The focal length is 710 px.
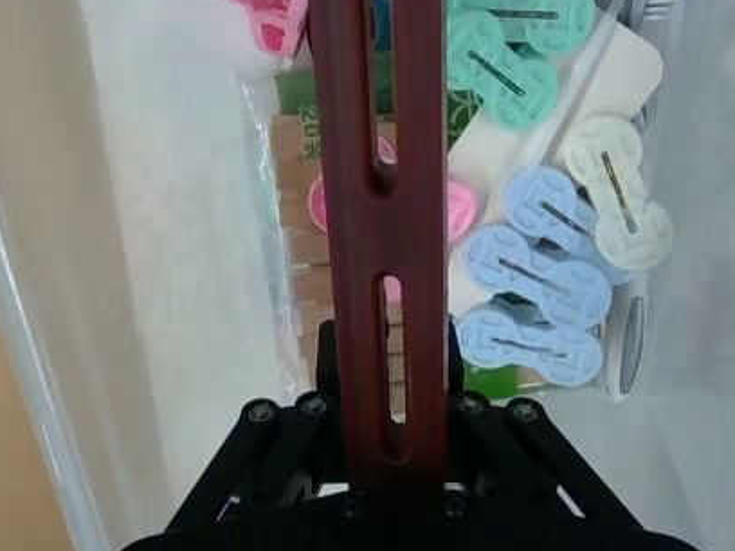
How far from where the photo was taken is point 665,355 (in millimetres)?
312

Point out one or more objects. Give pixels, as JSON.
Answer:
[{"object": "red bar", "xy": [375, 107]}]

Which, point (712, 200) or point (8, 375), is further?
point (8, 375)

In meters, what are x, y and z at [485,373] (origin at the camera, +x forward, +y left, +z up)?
(0.287, -0.047, -0.039)

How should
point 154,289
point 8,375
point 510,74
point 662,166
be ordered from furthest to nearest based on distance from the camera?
point 8,375, point 154,289, point 662,166, point 510,74

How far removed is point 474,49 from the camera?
22.9cm

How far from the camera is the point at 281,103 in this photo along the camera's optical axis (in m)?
0.259

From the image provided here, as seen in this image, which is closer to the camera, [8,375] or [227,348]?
[227,348]

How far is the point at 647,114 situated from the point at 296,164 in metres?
0.131

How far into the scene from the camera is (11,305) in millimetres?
155

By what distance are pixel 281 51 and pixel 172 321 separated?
14.9 cm

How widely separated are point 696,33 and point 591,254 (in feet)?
0.278

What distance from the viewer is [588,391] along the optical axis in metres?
0.320

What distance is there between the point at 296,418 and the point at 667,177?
193mm

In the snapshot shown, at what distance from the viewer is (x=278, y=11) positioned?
244 mm

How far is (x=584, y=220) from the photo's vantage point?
0.256m

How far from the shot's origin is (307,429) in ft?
0.482

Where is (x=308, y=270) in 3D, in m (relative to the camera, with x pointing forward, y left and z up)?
(0.280, 0.023, 0.002)
